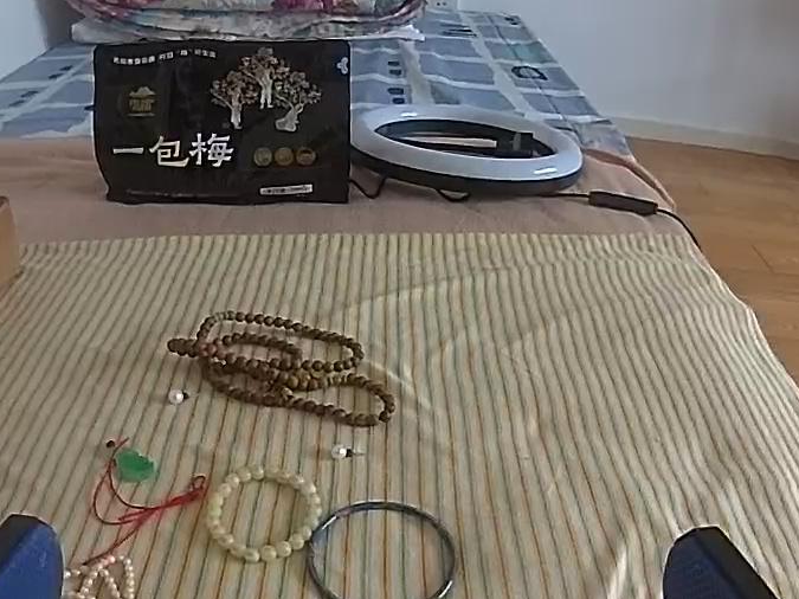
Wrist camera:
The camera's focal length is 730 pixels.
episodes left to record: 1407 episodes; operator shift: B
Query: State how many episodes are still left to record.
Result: There are 1407 episodes left to record.
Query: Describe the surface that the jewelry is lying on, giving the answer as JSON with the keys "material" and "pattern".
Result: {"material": "cloth", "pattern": "striped"}
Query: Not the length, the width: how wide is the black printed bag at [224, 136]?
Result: I'd put it at 0.148 m.
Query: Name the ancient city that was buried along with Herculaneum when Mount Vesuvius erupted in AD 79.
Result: Pompeii
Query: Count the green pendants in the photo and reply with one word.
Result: One
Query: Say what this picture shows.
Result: Beaded strands, a bangle, a green pendant on a red cord and other small jewelry lie on a striped cloth, with a black printed package and a white ring-shaped light behind them.
